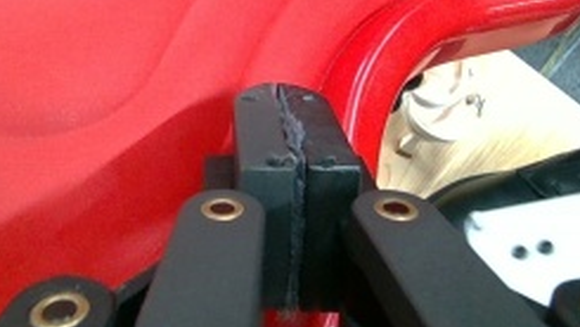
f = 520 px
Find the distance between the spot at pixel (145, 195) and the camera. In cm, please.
10.4 cm
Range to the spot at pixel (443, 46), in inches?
5.4 in
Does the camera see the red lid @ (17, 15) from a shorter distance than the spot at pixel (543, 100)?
yes
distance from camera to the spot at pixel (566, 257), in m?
0.156 m
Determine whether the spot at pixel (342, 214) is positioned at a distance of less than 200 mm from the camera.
yes
